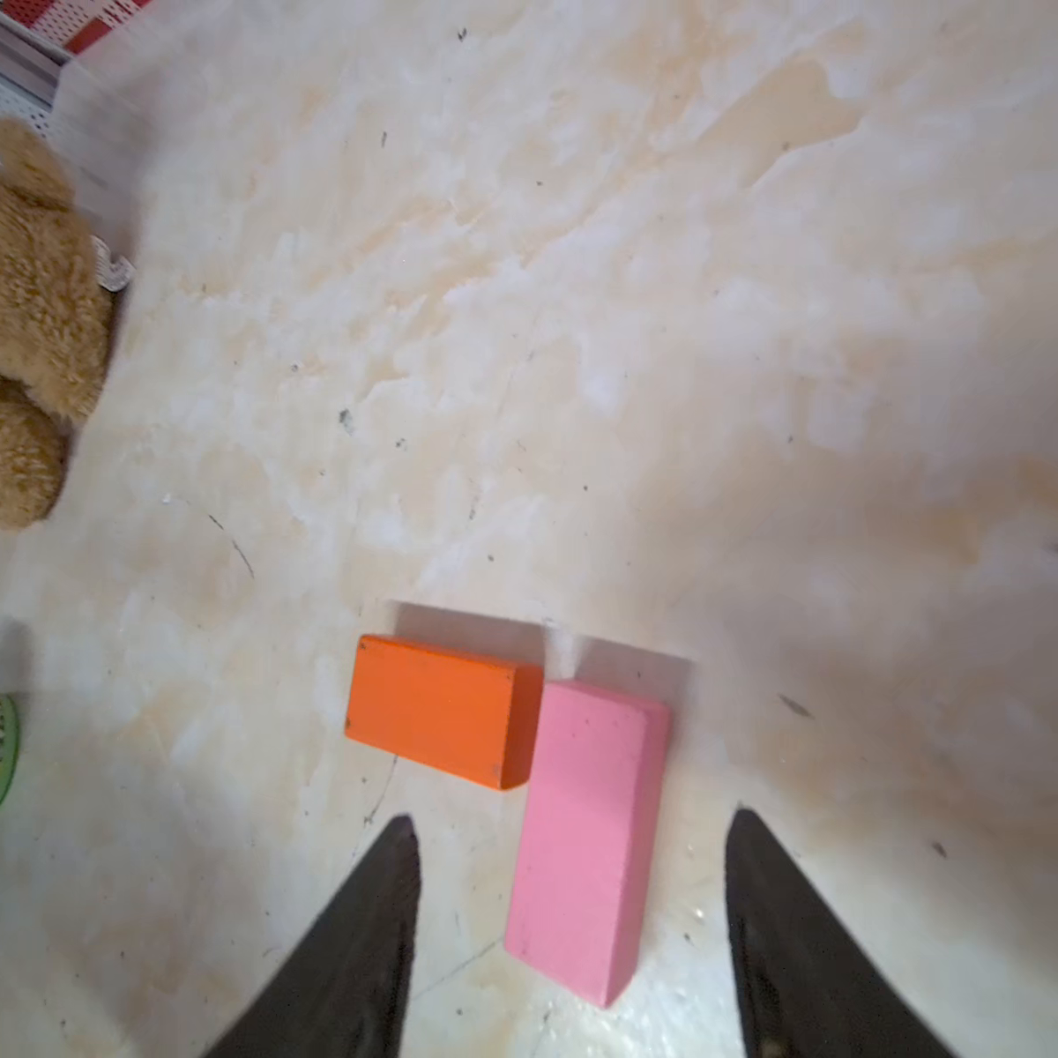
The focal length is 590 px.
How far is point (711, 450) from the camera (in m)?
0.151
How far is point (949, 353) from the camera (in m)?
0.128
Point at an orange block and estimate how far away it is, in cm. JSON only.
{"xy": [444, 707], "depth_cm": 16.1}
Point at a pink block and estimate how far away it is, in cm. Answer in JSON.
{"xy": [597, 765], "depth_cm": 13.7}
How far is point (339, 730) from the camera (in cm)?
20.2
